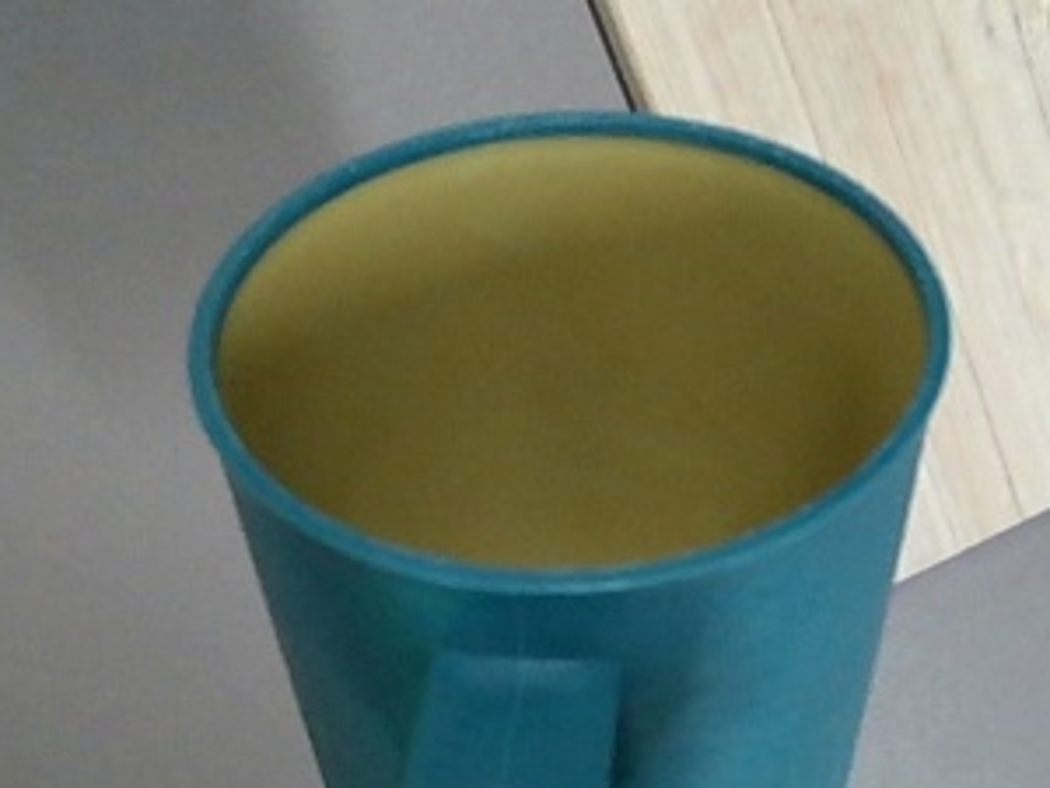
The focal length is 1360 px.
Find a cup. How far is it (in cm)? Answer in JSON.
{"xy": [568, 390], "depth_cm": 20.5}
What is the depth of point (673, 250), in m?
0.188
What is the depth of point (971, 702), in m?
0.461
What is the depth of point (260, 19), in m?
0.360
